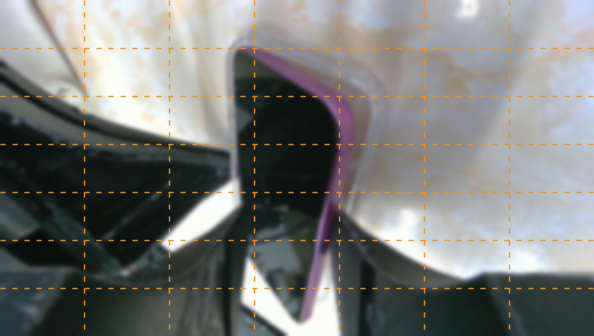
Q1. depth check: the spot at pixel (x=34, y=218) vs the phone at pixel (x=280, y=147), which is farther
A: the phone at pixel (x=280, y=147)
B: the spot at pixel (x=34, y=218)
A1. A: the phone at pixel (x=280, y=147)

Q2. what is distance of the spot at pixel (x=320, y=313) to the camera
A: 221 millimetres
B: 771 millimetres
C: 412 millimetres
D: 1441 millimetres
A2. A: 221 millimetres

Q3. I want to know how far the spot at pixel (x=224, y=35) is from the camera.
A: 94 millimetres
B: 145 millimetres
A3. B: 145 millimetres

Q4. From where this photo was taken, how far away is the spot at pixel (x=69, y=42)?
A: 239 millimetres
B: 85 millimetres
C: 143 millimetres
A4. A: 239 millimetres

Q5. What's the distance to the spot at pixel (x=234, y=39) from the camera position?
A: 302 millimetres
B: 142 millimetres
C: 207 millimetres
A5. B: 142 millimetres

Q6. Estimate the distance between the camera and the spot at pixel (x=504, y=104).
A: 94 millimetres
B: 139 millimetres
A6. A: 94 millimetres

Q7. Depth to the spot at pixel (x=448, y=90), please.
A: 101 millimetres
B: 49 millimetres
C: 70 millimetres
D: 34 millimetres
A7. A: 101 millimetres

